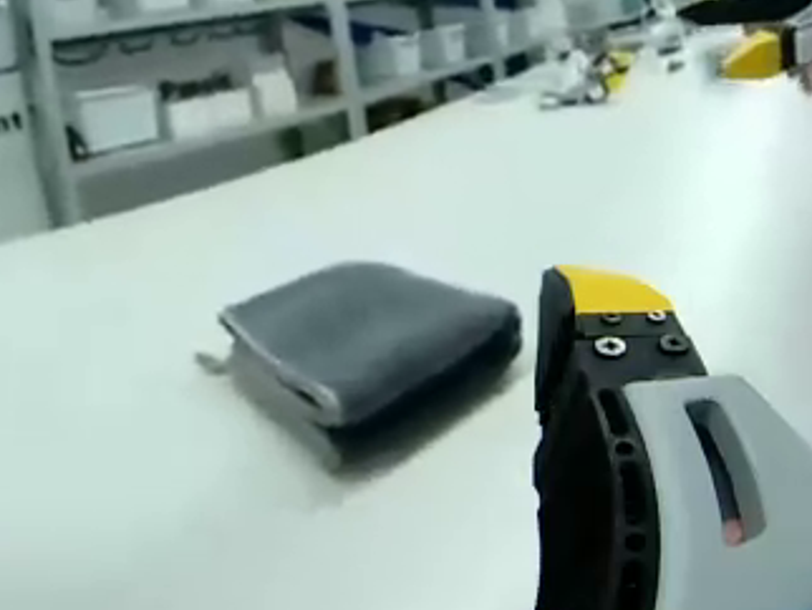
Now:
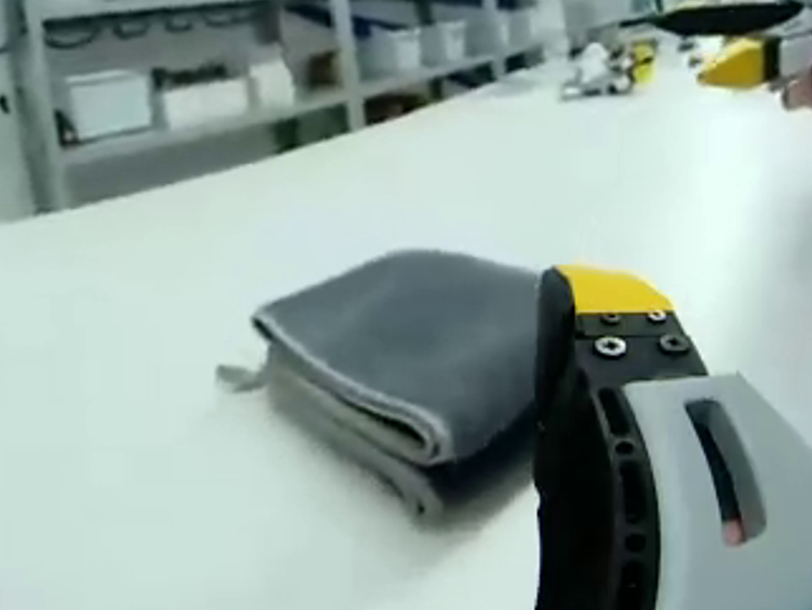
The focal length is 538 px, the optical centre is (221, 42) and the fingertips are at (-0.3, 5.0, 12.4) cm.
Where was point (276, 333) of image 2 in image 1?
[237, 331]
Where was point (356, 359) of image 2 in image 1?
[289, 348]
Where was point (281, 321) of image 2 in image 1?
[240, 320]
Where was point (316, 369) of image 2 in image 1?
[260, 355]
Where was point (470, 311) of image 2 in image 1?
[382, 312]
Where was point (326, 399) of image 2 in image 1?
[268, 379]
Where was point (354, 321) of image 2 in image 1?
[295, 320]
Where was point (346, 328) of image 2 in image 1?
[289, 326]
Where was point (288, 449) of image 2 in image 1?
[243, 419]
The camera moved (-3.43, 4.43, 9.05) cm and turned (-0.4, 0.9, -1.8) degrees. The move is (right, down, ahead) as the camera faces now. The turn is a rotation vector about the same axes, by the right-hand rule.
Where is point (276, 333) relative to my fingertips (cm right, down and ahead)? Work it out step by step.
Match in image 1: (237, 331)
Lens distortion: too large to triangulate
Estimated depth ≈ 28.3 cm
Right of the camera ≈ 3.2 cm
Down from the camera ≈ 17.2 cm
From the fingertips = (right, down, depth) − fingertips = (3.2, 17.2, 28.3) − (-0.3, 5.0, 12.4) = (3.5, 12.2, 15.9) cm
Is that point where the fingertips would close? no
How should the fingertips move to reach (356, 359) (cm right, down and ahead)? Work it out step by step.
Match in image 1: (289, 348)
Lens distortion: too large to triangulate
Estimated depth ≈ 23.0 cm
Right of the camera ≈ 6.8 cm
Down from the camera ≈ 15.9 cm
From the fingertips = (right, down, depth) − fingertips = (6.8, 15.9, 23.0) − (-0.3, 5.0, 12.4) = (7.1, 10.9, 10.6) cm
Is that point where the fingertips would close? no
